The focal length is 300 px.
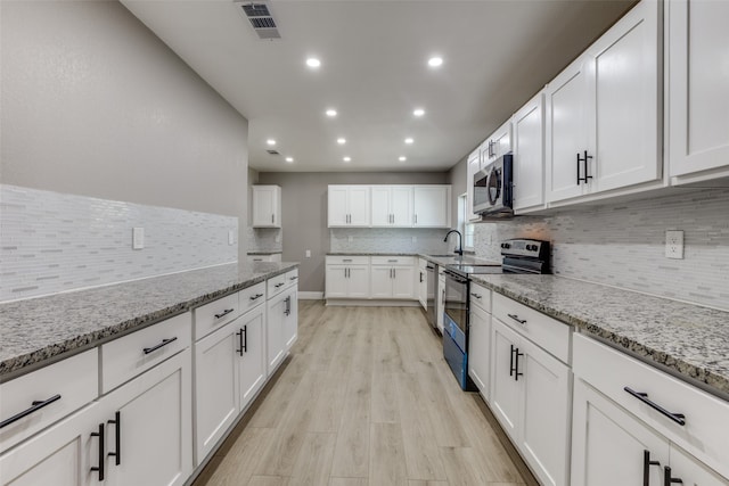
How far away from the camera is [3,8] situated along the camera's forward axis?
1135mm

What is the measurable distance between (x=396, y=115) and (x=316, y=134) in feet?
3.60

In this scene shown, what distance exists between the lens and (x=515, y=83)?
7.91ft

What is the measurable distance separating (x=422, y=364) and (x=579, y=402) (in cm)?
181

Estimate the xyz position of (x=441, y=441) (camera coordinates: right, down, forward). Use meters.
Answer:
(0.45, 1.15, 1.71)

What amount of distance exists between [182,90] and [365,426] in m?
2.64

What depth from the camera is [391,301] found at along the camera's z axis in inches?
202

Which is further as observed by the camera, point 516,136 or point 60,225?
point 516,136

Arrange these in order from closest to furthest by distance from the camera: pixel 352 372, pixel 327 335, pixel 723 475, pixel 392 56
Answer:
pixel 723 475 → pixel 392 56 → pixel 352 372 → pixel 327 335

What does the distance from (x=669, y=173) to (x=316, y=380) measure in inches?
95.8

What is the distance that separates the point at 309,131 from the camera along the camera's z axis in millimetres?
3537

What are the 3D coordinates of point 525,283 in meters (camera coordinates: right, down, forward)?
(0.96, 0.24, 1.77)

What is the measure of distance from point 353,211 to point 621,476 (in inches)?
187

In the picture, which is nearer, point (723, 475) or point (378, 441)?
point (723, 475)

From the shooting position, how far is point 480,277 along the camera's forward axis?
2035 mm

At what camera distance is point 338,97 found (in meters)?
2.70

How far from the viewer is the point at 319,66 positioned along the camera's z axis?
221 cm

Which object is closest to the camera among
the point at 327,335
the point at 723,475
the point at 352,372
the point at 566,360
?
the point at 723,475

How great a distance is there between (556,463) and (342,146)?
3.85 meters

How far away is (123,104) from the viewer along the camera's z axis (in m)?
1.66

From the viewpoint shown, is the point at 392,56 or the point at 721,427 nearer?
the point at 721,427

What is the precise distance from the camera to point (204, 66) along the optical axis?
222cm

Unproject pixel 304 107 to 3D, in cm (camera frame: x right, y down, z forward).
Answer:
(-59, -133, 290)
